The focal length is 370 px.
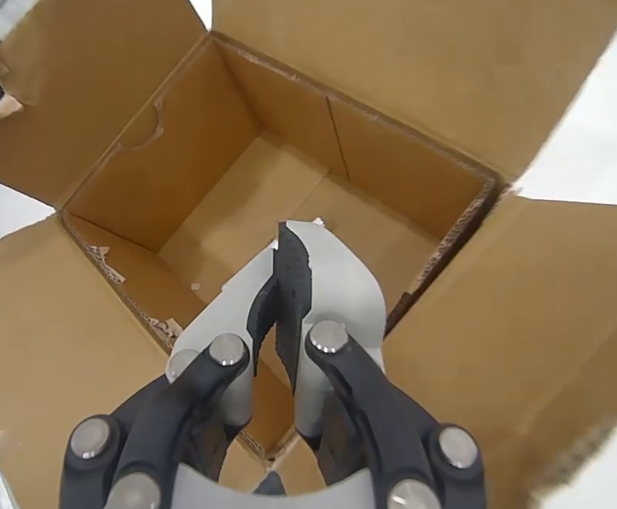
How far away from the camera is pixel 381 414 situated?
7.2 cm

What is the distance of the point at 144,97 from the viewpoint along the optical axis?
13.02 inches

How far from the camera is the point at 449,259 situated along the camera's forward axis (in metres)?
0.245

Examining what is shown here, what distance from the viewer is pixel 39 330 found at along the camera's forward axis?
25.7cm

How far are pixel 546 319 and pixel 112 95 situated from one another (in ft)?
1.154

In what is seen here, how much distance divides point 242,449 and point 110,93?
30.2 centimetres

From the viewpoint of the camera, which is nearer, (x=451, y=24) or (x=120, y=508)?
(x=120, y=508)

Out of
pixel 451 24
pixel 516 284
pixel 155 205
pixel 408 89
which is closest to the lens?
pixel 516 284

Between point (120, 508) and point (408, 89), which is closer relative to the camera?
point (120, 508)

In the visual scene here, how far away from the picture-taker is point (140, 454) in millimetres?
60

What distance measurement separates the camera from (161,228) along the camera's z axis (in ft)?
1.464

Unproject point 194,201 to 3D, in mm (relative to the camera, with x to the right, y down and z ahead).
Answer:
(-149, -66, 465)

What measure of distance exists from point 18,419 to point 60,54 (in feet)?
0.857

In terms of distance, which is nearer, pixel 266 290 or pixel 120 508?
pixel 120 508

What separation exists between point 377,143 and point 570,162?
0.229 meters

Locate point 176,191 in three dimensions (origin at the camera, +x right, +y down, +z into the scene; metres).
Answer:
(-0.160, -0.074, 0.428)

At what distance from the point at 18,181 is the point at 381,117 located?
0.981 feet

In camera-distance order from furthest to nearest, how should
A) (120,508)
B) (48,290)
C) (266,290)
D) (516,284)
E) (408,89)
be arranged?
(48,290)
(408,89)
(516,284)
(266,290)
(120,508)

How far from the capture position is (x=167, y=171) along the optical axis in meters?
0.401

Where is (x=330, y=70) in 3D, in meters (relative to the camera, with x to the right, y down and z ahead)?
(0.015, -0.141, 0.283)

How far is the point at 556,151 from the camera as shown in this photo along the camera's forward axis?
39.2 cm

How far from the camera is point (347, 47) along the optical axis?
0.263m

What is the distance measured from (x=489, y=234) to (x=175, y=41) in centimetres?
30.7
